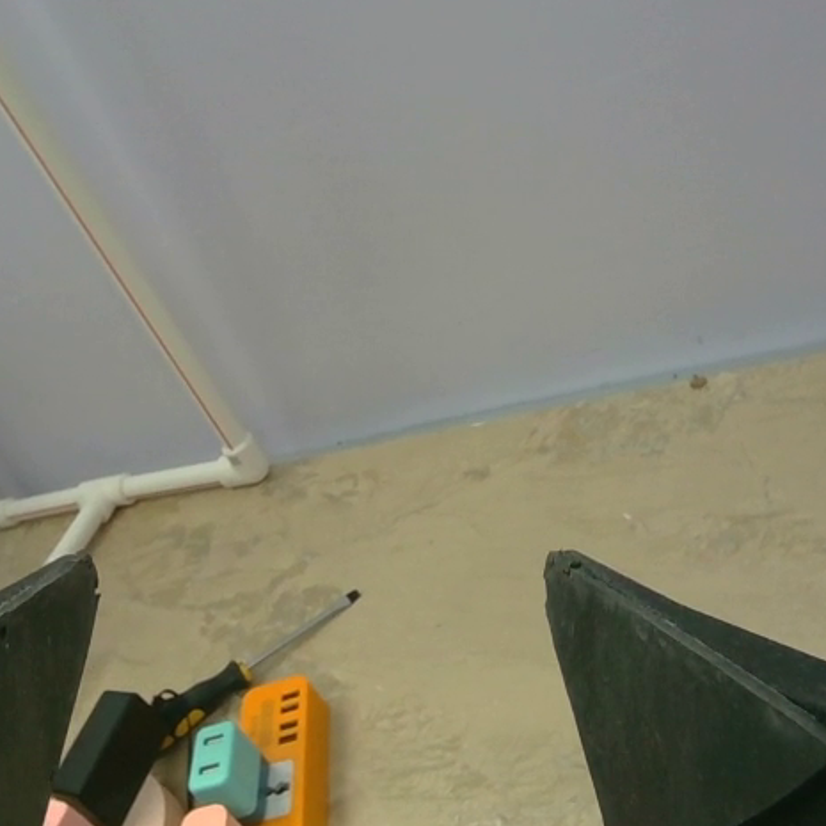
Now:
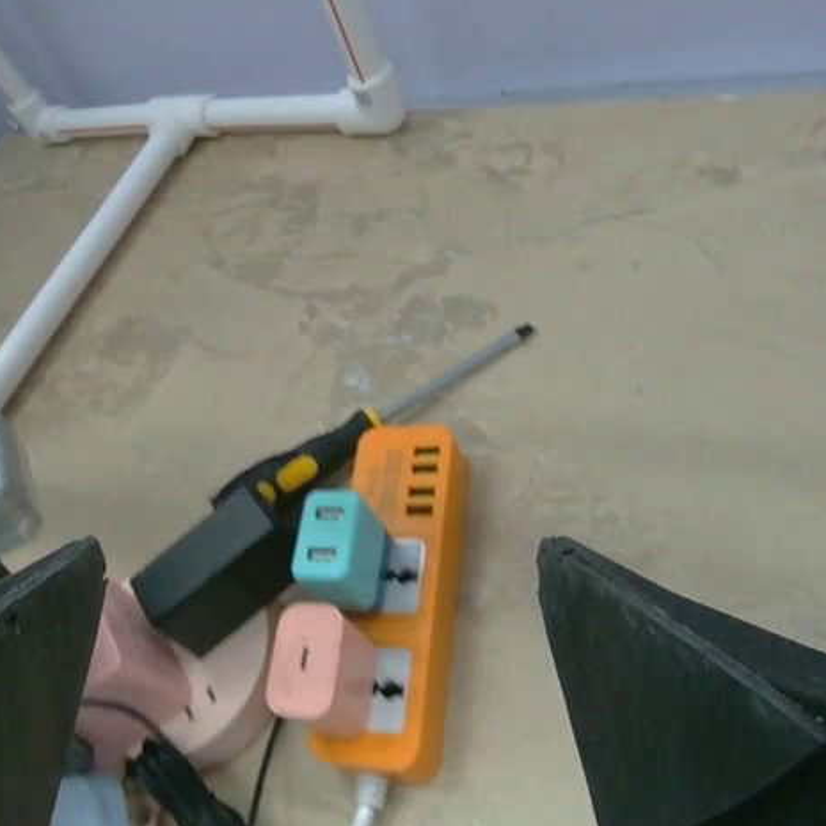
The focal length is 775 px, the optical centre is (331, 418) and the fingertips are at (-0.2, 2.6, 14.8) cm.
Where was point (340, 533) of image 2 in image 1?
[222, 751]
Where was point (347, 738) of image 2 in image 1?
out of view
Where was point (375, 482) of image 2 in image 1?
[255, 725]
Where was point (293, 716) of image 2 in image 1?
out of view
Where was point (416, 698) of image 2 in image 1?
out of view
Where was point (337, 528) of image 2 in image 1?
[220, 748]
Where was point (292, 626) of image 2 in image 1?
out of view
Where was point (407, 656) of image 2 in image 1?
out of view
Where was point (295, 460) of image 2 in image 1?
[187, 712]
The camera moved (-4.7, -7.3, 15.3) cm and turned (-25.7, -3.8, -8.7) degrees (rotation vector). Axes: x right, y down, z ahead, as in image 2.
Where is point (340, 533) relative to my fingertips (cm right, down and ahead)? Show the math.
Match in image 1: (222, 751)
Lens distortion: small
Without the rotation = (222, 751) rotated by (25.7, 3.8, 8.7) degrees = (261, 370)
Shift in y = 370 - 533 = -163 px
Pixels from centre = 370 - 418 = -48 px
Depth = (focal length * move down - pixels from centre * move ahead) / shift = (775 * (-7.3) - (-48) * 15.3) / (-163) = (-5657.5 - (-734.4)) / (-163) = -4923.1 / (-163) = 30.2 cm
Right of the camera = (x - centre x) * depth / focal length = (340 - 331) * 30.2 / 775 = 0.4 cm
Down from the camera = (y - centre y) * depth / focal length = (533 - 418) * 30.2 / 775 = 4.5 cm
From the fingertips = (right, down, depth) - fingertips = (0.4, 4.5, 30.2) - (-0.2, 2.6, 14.8) = (0.6, 1.9, 15.4) cm
Is that point where the fingertips would close? no
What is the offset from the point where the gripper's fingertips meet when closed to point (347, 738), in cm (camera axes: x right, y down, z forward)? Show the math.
Match in image 1: out of view, so can't triangulate
Depth by eye ≈ 31.1 cm
Right of the camera = (x - centre x) * depth / focal length = (347 - 331) * 31.1 / 775 = 0.6 cm
Down from the camera = (y - centre y) * depth / focal length = (738 - 418) * 31.1 / 775 = 12.8 cm
From the fingertips = (right, down, depth) - fingertips = (0.6, 12.8, 31.1) - (-0.2, 2.6, 14.8) = (0.8, 10.2, 16.3) cm
Is that point where the fingertips would close? no
